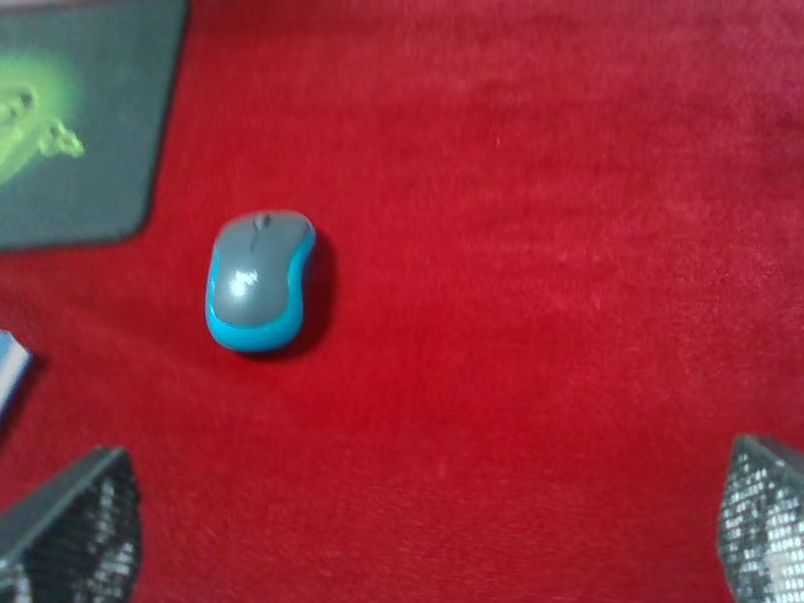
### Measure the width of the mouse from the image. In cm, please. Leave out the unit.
5.4

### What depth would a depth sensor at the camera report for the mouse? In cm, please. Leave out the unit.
42.5

